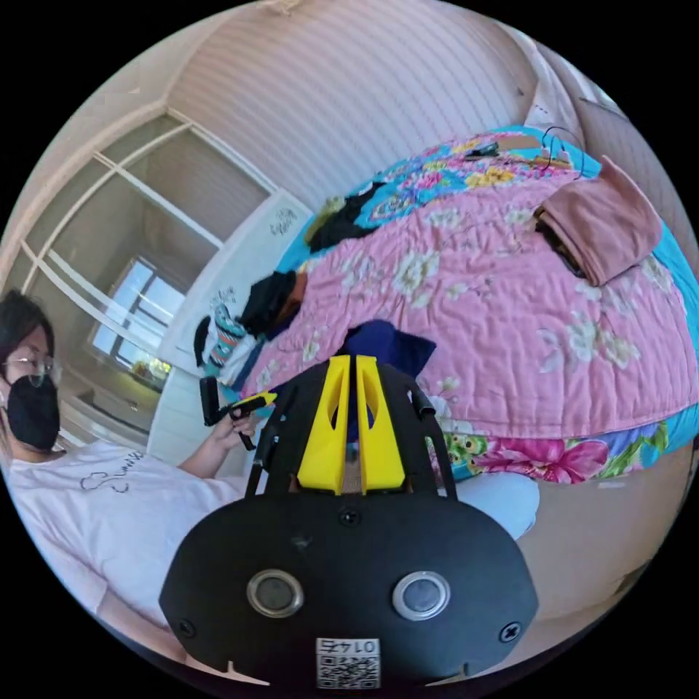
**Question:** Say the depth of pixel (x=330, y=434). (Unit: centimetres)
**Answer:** 7.3 cm

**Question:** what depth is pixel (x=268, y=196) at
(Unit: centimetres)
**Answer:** 167.3 cm

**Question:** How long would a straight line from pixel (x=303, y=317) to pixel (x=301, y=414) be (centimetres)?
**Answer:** 83.9 cm

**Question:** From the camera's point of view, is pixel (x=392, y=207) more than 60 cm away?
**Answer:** yep

